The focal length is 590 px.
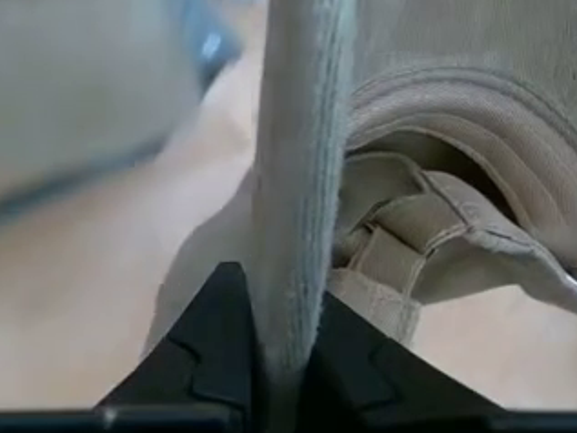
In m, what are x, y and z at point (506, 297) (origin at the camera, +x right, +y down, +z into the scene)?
(0.212, 0.079, 0.627)

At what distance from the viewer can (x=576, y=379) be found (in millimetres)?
634

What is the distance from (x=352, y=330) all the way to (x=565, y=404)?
60.8 centimetres

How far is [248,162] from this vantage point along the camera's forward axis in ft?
1.681

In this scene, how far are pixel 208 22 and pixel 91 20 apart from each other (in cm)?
13.3

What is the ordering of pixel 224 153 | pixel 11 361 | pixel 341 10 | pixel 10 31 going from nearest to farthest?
pixel 341 10
pixel 10 31
pixel 11 361
pixel 224 153

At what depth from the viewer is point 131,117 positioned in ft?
0.817

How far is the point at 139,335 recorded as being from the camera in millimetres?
405

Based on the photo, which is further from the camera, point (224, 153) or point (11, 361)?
point (224, 153)

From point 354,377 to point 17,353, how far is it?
34.6cm

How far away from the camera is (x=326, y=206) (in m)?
0.076

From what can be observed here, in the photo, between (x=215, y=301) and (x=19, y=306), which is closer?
(x=215, y=301)

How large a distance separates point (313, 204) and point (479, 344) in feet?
1.788

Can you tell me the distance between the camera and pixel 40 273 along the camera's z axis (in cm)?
38.1

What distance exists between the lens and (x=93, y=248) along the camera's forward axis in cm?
40.9

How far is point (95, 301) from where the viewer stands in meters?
0.396

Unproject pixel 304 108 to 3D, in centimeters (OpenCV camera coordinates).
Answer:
(0.2, -1.3, 7.3)

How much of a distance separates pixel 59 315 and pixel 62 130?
0.613 feet

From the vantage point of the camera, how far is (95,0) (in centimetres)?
23.5

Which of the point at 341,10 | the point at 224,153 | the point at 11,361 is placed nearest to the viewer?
the point at 341,10

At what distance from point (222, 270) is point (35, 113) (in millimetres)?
164

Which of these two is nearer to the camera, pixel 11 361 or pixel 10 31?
pixel 10 31

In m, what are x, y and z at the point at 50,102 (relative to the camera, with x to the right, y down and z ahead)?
(-0.098, -0.047, 0.228)
